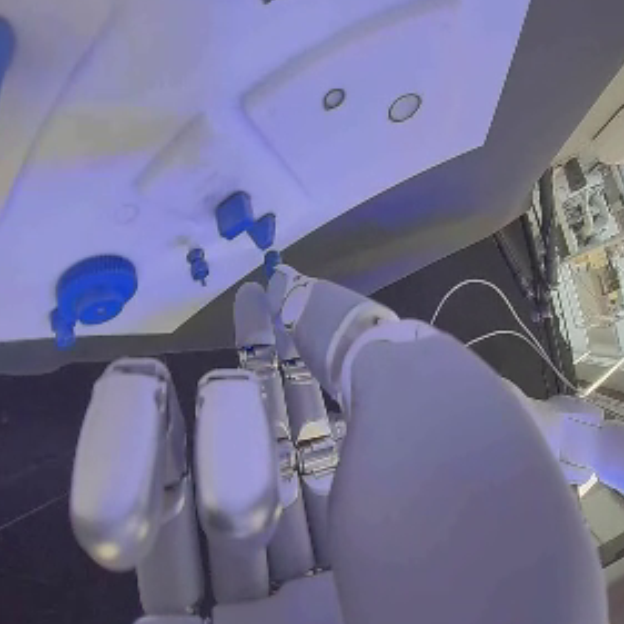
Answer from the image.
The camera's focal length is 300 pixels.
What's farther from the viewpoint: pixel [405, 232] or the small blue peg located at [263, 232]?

Pixel [405, 232].

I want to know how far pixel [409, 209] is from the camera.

0.352 meters.

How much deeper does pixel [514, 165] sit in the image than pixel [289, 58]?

0.188 meters.

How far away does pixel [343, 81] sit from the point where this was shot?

0.146 meters.

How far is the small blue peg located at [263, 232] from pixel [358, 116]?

0.097 meters.

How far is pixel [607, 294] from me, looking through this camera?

1.989 meters.

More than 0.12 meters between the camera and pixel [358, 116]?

Yes.

